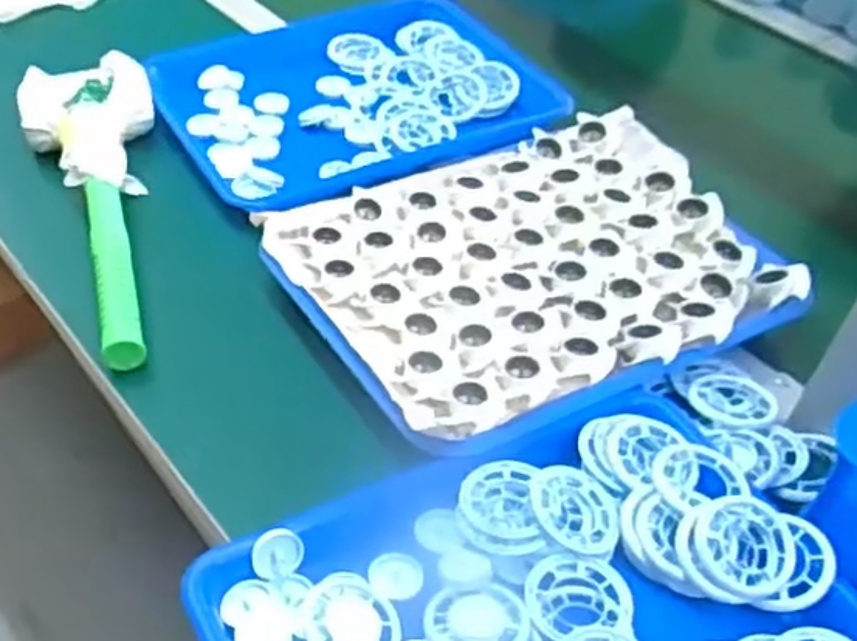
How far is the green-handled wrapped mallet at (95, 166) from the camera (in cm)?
74.2
